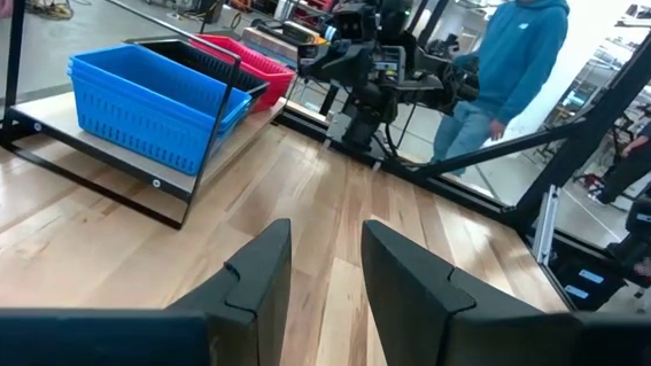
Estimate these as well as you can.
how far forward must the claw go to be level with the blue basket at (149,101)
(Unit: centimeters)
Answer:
25.3 cm from the fingertips.
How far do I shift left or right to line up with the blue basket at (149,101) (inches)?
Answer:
Approximately 6.0 in left.
